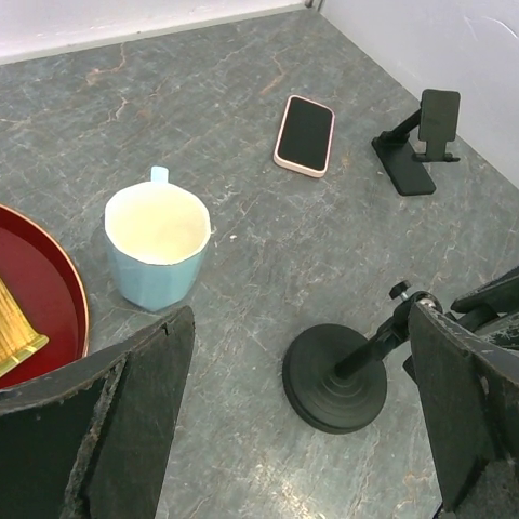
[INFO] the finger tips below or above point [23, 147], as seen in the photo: below
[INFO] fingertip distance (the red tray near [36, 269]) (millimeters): 352
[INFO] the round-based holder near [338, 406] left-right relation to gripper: right
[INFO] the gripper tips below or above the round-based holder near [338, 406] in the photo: above
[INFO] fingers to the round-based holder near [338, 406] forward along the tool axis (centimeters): 7
